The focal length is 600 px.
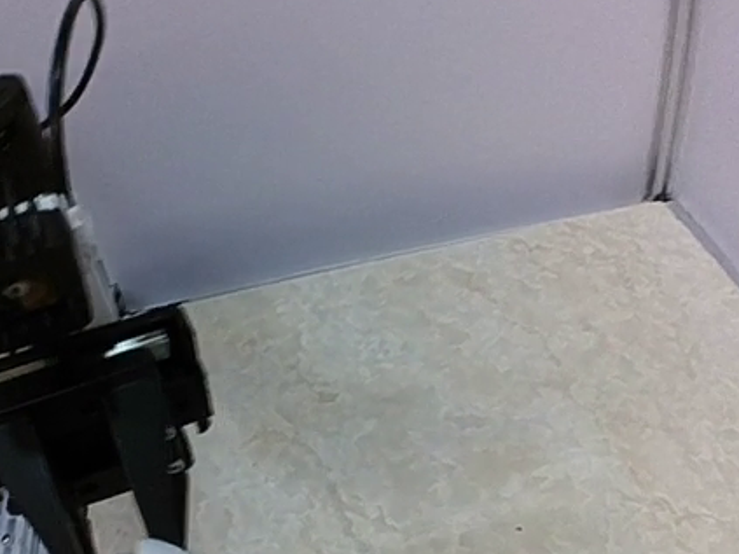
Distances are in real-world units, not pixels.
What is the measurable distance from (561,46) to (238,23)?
350 millimetres

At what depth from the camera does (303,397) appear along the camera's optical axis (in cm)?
54.5

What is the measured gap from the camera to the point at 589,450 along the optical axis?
0.466 metres

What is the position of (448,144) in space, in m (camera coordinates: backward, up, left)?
(-0.669, 0.152, -0.090)

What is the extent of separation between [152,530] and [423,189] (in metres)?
0.587

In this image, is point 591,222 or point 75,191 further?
point 591,222

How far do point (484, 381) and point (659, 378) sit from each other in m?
0.168

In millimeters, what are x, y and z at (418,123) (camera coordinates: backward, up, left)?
(-644, 170, -55)

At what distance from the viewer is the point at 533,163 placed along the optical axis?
2.323 feet

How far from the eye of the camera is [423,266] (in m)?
0.666

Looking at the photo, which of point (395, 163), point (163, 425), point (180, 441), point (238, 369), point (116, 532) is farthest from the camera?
point (395, 163)

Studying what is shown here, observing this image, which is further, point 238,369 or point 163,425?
point 238,369

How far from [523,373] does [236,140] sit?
376 mm

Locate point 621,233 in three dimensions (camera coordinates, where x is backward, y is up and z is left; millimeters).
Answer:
(-671, 54, -301)

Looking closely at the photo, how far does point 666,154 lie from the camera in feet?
2.331

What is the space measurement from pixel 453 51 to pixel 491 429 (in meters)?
0.382

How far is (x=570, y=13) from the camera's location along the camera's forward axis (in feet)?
1.933

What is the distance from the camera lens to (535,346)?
21.94 inches

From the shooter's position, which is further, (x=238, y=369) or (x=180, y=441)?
(x=238, y=369)

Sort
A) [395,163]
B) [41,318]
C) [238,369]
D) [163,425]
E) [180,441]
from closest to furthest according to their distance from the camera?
[41,318] → [163,425] → [180,441] → [238,369] → [395,163]

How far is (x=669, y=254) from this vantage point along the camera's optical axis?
0.635 m

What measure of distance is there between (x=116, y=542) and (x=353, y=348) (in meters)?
0.290

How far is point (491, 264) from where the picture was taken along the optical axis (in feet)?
2.150
